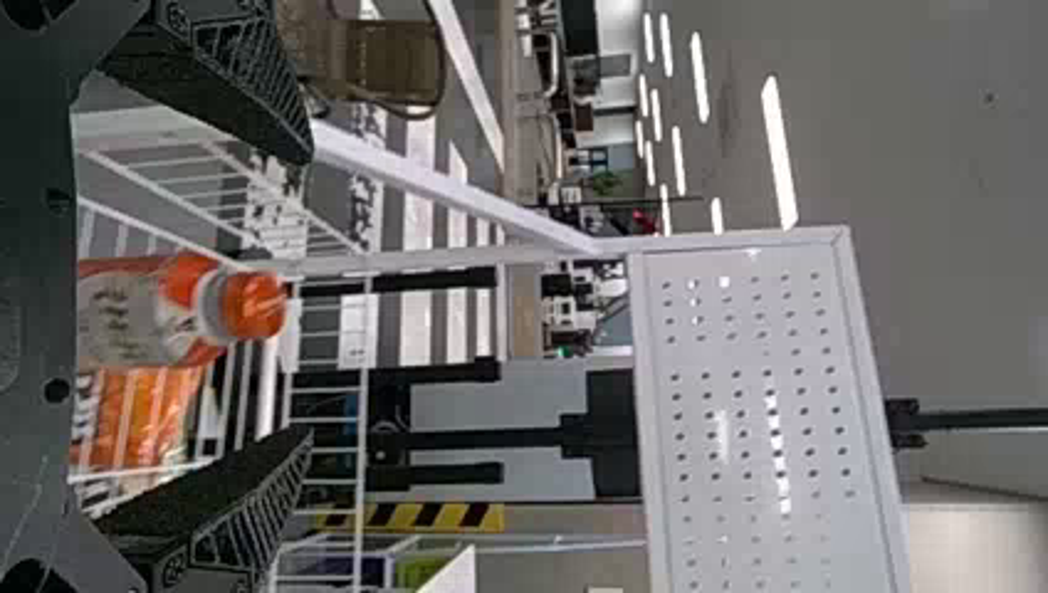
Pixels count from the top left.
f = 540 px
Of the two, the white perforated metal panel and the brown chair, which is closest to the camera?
The white perforated metal panel.
